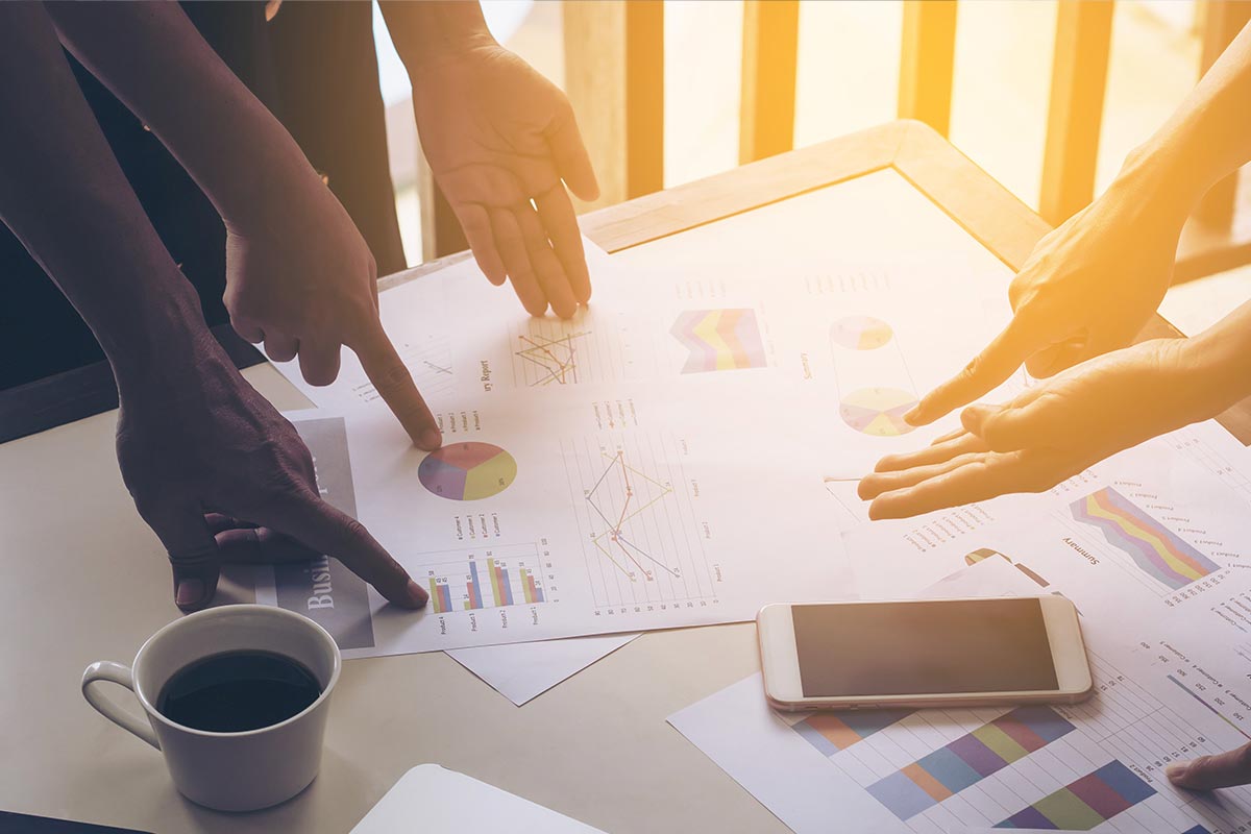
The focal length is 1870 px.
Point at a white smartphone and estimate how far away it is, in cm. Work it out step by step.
Location: (924, 653)
Opposite edges: (761, 656), (1083, 651)
Apparent size = sqrt((1083 - 761)^2 + (656 - 651)^2) = 322 px
Real size: about 14.3 cm
Depth = focal length * real size / apparent size = 1870 * 14.3 / 322 = 83.0 cm
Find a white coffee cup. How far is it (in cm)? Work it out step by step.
Location: (227, 753)
Opposite edges: (90, 665), (323, 735)
Apparent size = sqrt((323 - 90)^2 + (735 - 665)^2) = 243 px
Real size: about 9.9 cm
Depth = focal length * real size / apparent size = 1870 * 9.9 / 243 = 76.2 cm
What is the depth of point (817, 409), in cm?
98.7
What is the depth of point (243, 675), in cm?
78.4
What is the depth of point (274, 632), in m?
0.788
